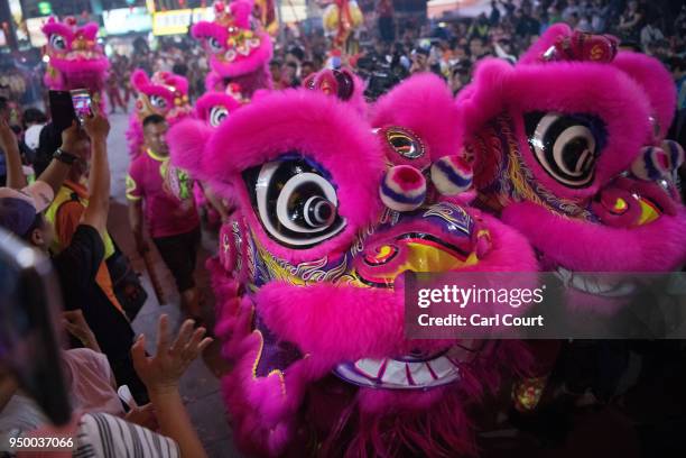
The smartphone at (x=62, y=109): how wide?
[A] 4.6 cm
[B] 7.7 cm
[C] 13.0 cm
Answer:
B
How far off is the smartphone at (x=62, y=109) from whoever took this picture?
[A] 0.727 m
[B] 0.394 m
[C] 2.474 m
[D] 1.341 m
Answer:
C
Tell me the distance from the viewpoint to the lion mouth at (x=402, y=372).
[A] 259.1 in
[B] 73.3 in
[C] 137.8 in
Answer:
B
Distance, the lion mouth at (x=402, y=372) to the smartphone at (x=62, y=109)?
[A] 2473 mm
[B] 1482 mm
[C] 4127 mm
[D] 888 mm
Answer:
B
